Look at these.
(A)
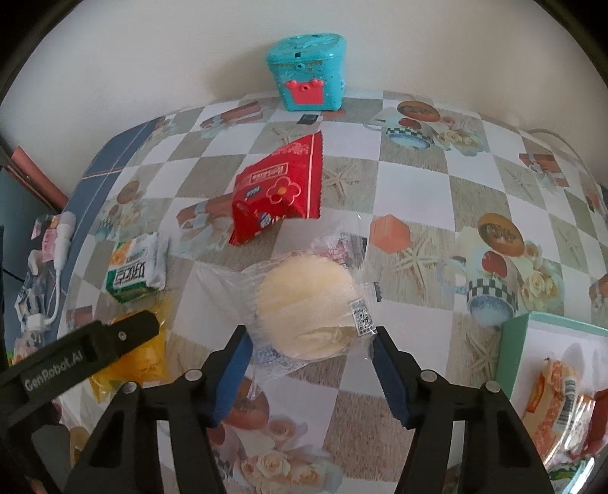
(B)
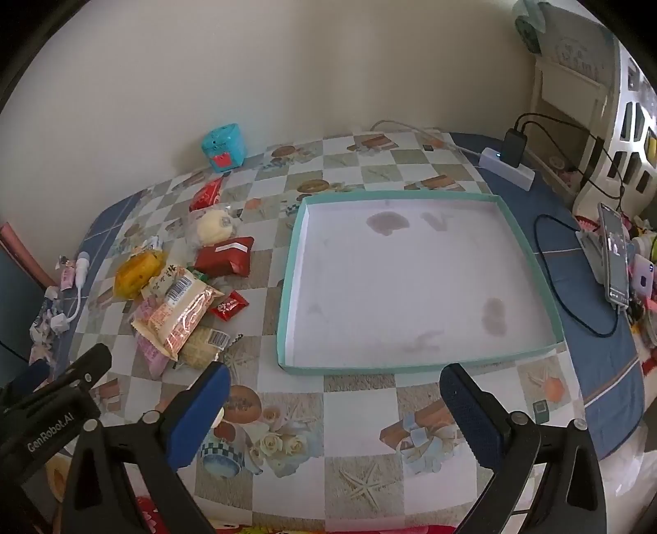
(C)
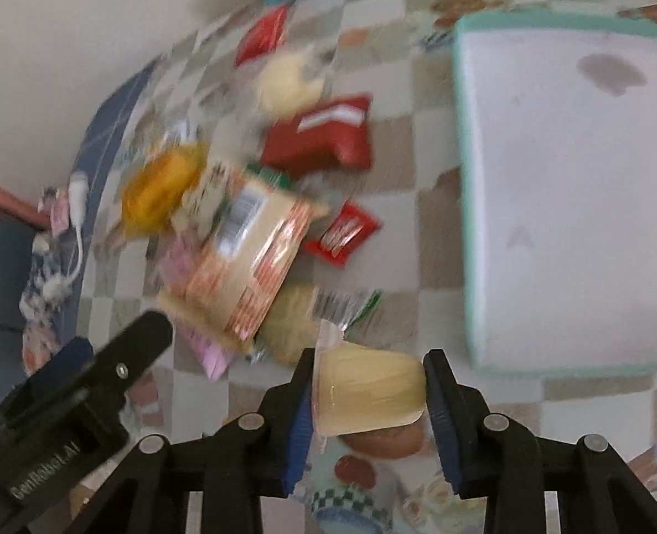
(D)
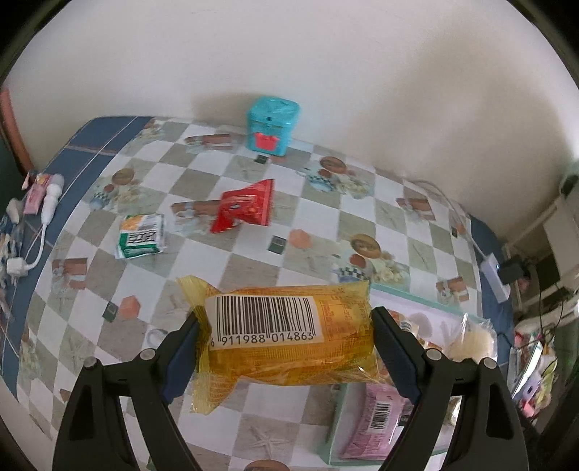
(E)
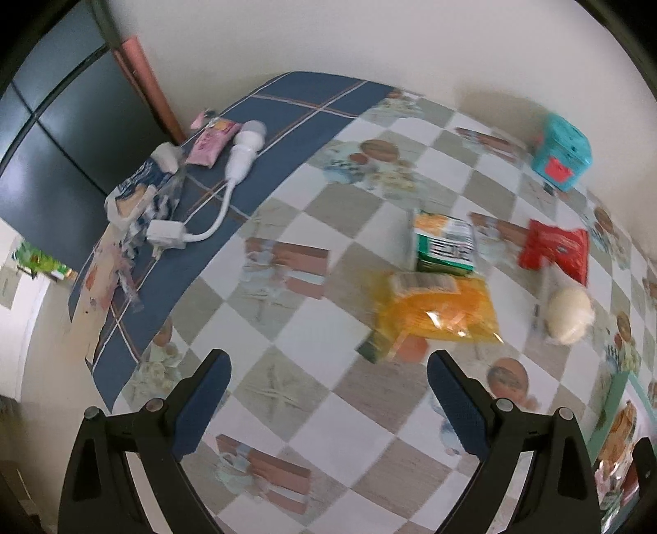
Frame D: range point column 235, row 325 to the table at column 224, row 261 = 19.1 centimeters
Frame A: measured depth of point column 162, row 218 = 20.6 centimeters
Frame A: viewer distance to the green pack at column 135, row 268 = 15.6 centimeters
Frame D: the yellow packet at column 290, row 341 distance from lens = 9.3 centimeters
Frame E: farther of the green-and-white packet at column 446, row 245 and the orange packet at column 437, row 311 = the green-and-white packet
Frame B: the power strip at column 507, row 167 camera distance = 35.0 centimeters
